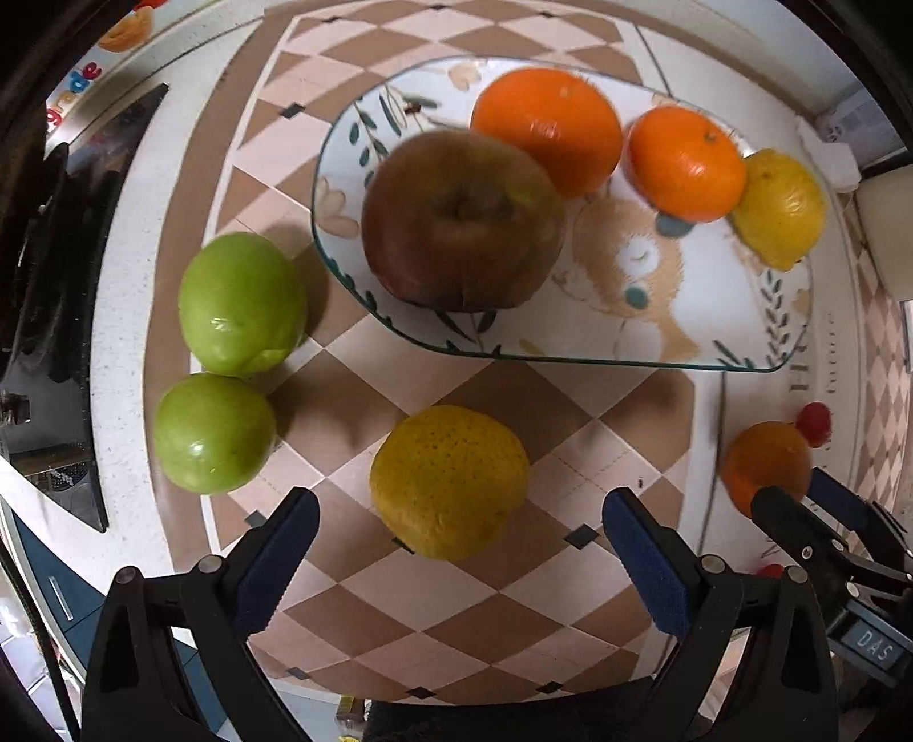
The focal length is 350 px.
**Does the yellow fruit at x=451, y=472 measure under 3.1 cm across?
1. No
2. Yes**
1.

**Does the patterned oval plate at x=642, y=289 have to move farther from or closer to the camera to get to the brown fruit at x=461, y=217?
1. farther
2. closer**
2.

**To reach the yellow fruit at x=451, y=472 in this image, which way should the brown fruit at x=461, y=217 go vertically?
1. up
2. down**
2.

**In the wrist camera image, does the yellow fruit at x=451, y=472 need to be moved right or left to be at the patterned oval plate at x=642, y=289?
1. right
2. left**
1.

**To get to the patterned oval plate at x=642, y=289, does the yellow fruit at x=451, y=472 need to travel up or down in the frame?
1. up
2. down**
1.

